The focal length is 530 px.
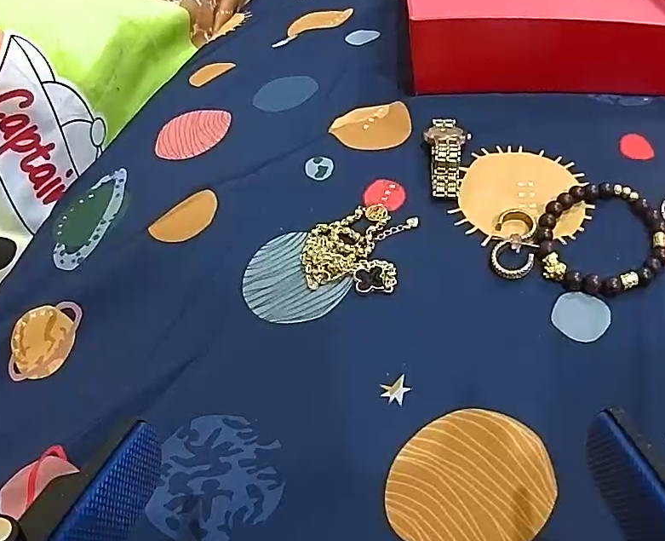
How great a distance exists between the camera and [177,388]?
0.193 metres

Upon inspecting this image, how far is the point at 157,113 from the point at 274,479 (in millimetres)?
254

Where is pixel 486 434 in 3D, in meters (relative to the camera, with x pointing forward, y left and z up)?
(0.162, -0.050, -0.055)

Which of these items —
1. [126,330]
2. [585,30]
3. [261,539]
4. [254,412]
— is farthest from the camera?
[585,30]

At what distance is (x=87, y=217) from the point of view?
10.46 inches

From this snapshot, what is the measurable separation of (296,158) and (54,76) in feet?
0.524

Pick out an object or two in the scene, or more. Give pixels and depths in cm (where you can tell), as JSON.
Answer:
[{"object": "gold watch", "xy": [446, 158], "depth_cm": 23.5}, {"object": "dark bead bracelet", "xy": [604, 251]}, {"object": "empty red box", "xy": [582, 51], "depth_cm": 24.5}, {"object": "gold chain necklace", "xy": [348, 256]}]

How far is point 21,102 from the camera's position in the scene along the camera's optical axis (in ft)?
0.829

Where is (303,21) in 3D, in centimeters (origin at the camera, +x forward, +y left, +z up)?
(38.2, 2.5, 19.6)

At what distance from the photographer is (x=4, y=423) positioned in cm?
19.2

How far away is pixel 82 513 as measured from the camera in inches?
3.12

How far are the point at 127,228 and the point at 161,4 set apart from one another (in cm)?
21.1

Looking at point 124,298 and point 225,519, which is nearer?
point 225,519

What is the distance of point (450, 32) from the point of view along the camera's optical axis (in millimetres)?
250

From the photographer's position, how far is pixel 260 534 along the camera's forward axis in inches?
6.00

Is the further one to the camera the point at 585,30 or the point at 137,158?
the point at 137,158

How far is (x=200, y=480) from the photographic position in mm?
167

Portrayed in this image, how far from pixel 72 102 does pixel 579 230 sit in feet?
0.953
